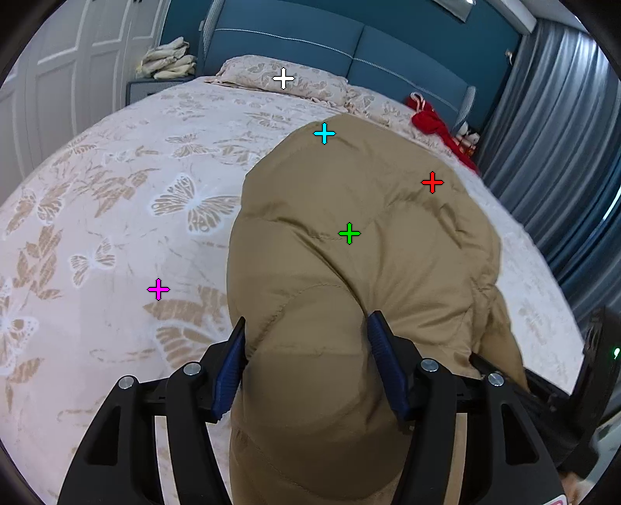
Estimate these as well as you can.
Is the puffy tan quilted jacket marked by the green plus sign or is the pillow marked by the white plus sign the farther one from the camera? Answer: pillow
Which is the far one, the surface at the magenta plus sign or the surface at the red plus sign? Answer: surface at the magenta plus sign
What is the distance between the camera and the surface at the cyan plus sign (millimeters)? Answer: 175
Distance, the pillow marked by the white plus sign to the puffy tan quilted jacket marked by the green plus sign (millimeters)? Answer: 1178
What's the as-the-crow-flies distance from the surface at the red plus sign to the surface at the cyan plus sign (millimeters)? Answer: 93
